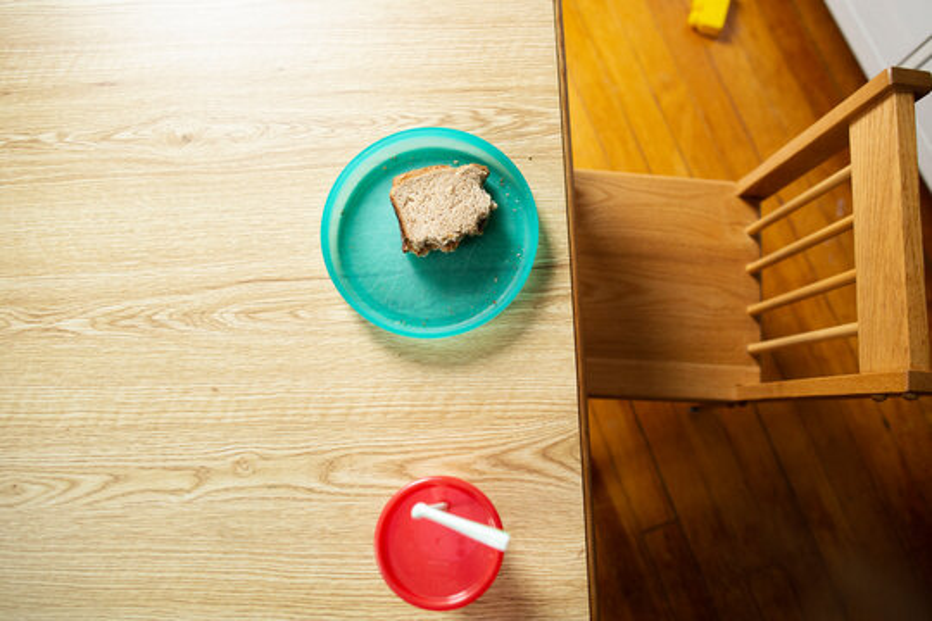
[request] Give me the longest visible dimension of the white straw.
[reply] 6.9 centimetres
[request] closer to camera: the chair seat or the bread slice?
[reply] the bread slice
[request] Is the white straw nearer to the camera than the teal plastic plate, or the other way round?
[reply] the white straw
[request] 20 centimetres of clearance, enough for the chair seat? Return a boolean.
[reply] false
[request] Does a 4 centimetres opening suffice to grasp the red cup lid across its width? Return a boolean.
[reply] false
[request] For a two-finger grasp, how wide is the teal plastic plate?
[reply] 18.0 centimetres
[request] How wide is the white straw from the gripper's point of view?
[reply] 1.1 centimetres
